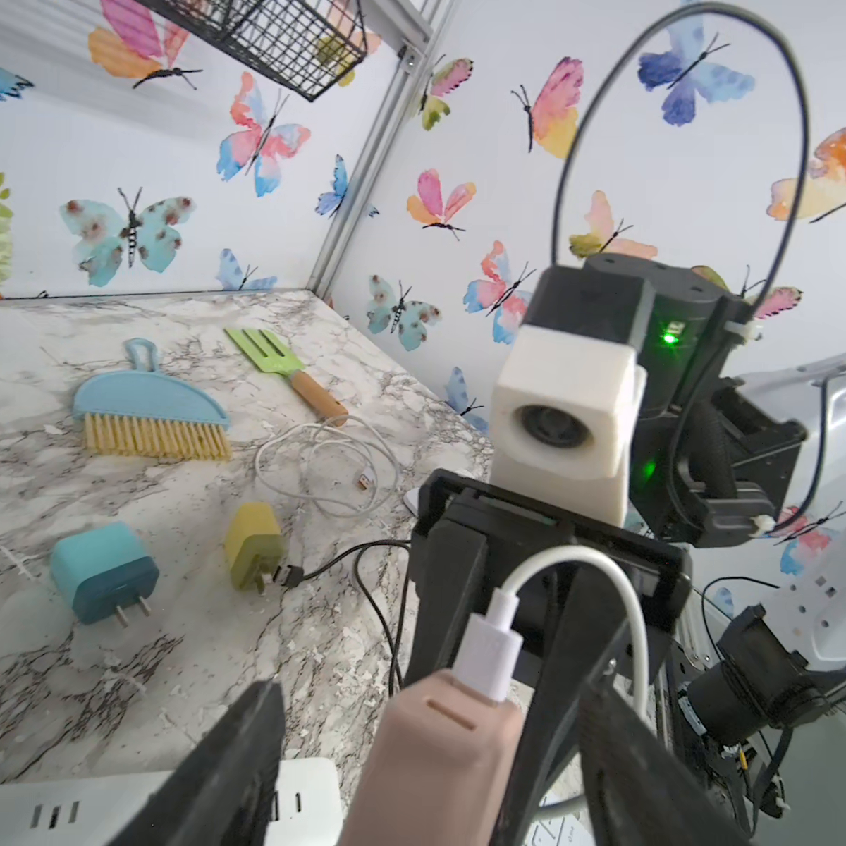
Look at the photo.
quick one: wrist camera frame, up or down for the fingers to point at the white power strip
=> Down.
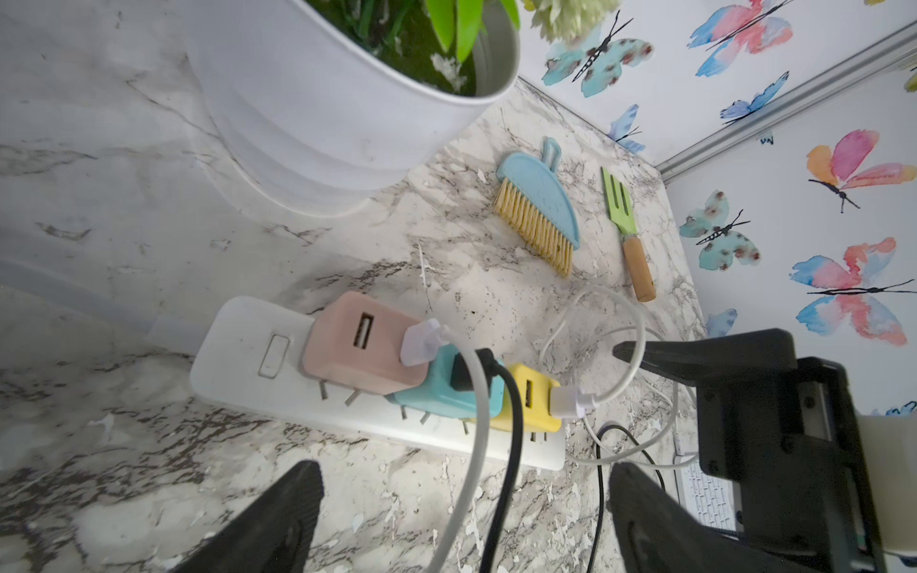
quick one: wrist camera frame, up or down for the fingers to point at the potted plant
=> Up.
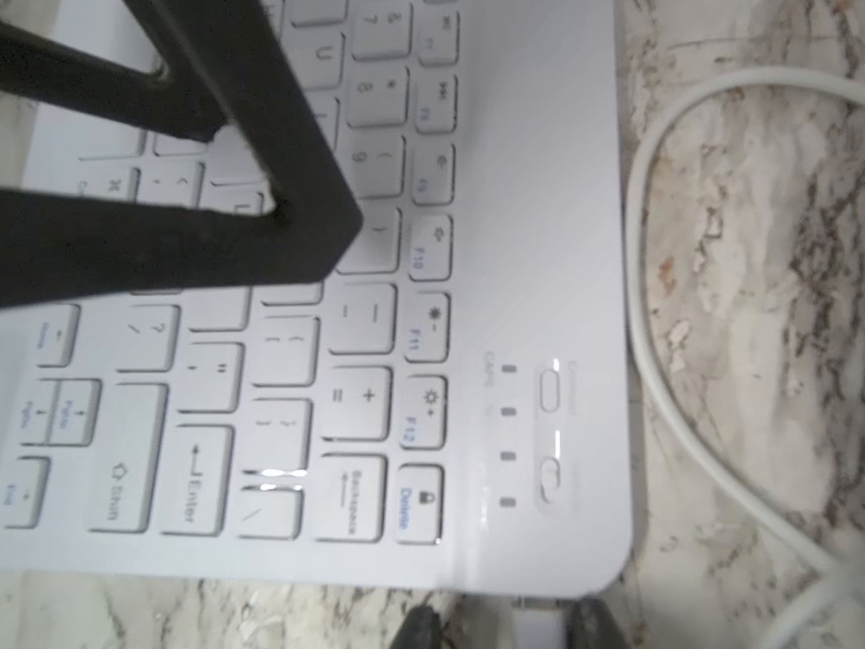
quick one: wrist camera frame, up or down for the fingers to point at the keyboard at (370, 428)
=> Up.
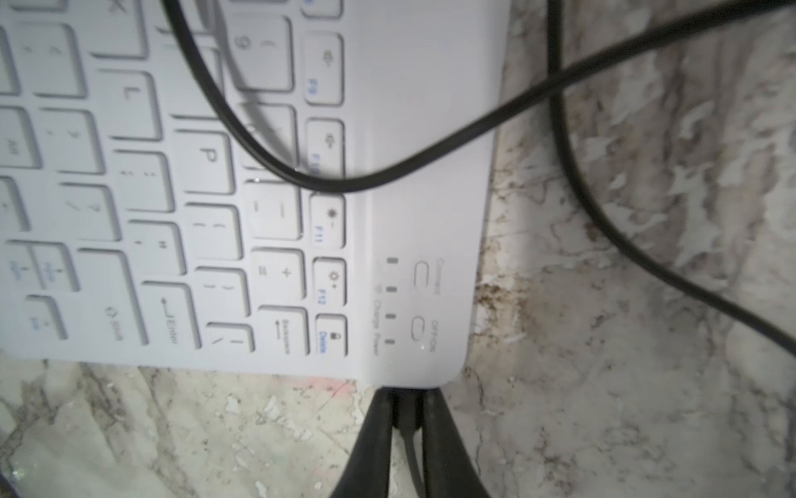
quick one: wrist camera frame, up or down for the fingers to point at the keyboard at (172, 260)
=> Up.
